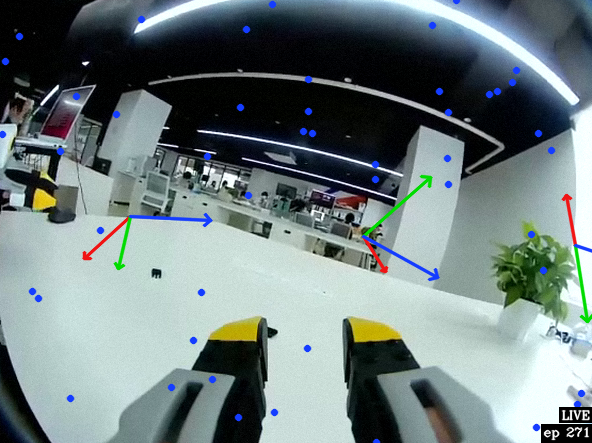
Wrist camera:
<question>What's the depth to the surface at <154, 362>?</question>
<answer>about 0.16m</answer>
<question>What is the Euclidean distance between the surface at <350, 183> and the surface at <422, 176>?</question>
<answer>about 1.79m</answer>
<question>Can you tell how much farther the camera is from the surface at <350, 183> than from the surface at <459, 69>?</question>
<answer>about 2.99m</answer>
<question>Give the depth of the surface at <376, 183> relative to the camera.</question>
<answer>about 4.33m</answer>
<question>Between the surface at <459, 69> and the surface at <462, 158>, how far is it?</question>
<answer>about 1.62m</answer>
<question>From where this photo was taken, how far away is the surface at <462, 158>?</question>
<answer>about 2.61m</answer>
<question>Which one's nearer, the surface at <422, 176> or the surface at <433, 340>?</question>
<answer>the surface at <433, 340></answer>
